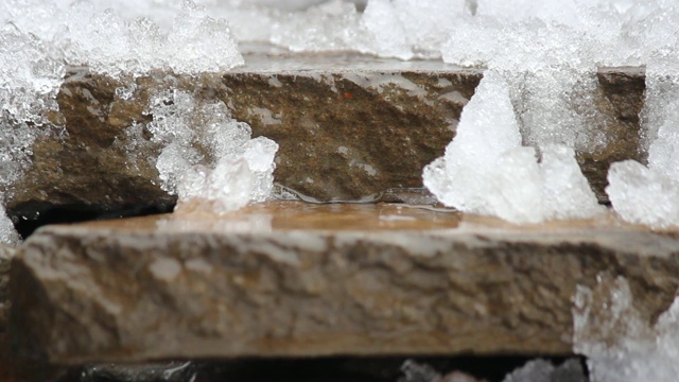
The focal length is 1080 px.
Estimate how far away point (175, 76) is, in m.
0.83
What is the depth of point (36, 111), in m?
0.83
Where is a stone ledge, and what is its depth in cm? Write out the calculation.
Location: (318, 282)
Endpoints: (11, 293), (674, 272)
Span in the image = sqrt((674 - 11)^2 + (293 - 272)^2) = 663 px
True span: about 40.8 cm
Distance from the camera = focal length * true span / span in the image = 1080 * 40.8 / 663 = 66.5 cm
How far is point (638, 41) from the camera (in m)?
0.89
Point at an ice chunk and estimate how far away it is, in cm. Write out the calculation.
Location: (505, 166)
Endpoints: (456, 136), (592, 214)
Span in the image = sqrt((592 - 456)^2 + (214 - 136)^2) = 157 px
True span: about 10.8 cm
Distance from the camera = focal length * true span / span in the image = 1080 * 10.8 / 157 = 74.3 cm
